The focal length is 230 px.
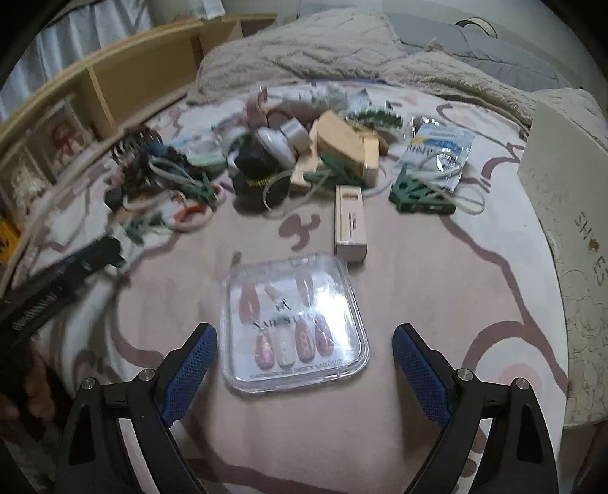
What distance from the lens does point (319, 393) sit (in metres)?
0.10

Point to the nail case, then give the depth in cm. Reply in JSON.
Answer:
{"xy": [296, 323], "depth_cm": 12.6}

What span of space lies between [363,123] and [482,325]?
0.21 m

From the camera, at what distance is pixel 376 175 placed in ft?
0.59

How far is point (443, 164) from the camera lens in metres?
0.18

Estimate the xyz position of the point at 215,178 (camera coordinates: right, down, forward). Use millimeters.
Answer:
(-96, -89, 226)

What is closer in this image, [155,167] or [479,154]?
[155,167]

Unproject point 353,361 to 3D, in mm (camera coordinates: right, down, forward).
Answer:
(24, 50, 110)

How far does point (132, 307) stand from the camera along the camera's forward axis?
138 mm

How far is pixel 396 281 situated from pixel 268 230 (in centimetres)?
9.7

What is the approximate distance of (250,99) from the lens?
189 millimetres

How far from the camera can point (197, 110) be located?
1.263 feet

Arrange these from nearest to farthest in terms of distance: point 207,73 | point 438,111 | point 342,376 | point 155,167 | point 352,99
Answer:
point 342,376
point 155,167
point 352,99
point 438,111
point 207,73

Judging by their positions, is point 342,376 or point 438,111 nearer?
point 342,376

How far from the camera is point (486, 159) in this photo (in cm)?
21.0

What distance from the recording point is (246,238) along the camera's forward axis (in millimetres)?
170

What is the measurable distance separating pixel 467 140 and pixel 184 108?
20.90 inches

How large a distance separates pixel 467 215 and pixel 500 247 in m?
0.04
